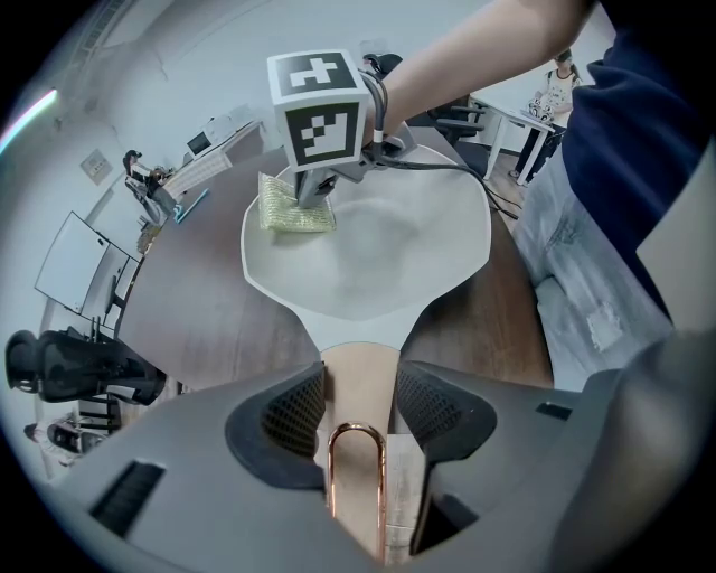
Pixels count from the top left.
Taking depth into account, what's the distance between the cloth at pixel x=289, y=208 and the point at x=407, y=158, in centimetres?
Roughly 20.7 cm

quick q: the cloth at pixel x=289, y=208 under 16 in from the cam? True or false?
True

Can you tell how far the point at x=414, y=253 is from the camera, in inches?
Roughly 9.5 in

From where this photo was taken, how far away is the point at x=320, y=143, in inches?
Roughly 4.3 in

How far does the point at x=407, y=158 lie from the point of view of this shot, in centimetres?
Roughly 23.7 cm

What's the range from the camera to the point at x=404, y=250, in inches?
Roughly 9.9 in

